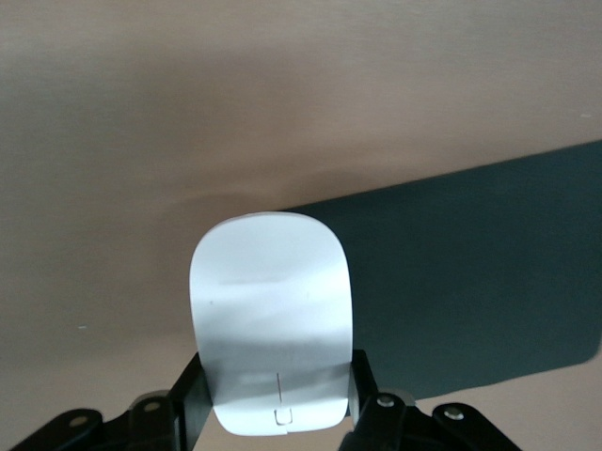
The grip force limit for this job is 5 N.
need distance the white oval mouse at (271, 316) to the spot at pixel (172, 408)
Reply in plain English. From the white oval mouse at (271, 316) to the spot at pixel (172, 408) it is 1.7 inches.
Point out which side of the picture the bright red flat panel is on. The flat panel on the right is dark green, not bright red.
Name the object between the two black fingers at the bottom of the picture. A white computer mouse
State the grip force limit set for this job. The grip force limit is 5 N.
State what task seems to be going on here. The gripper seems to be picking up or placing a computer mouse near a dark mat.
